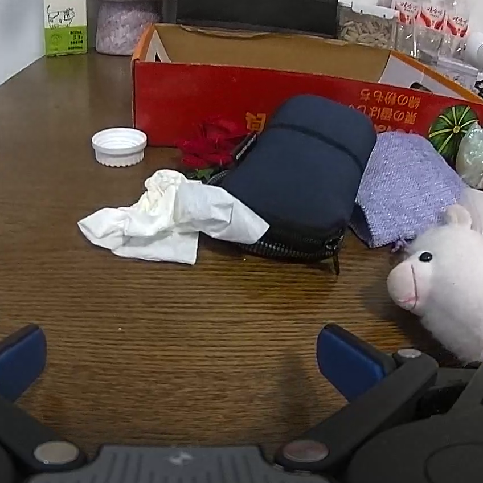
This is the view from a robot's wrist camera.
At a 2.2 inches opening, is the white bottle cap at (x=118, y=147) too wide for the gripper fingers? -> nope
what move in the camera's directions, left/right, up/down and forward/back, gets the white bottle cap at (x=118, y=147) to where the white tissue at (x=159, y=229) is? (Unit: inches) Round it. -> 1 inch to the right, 2 inches down, 3 inches back
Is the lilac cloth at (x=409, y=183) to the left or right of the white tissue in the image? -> right
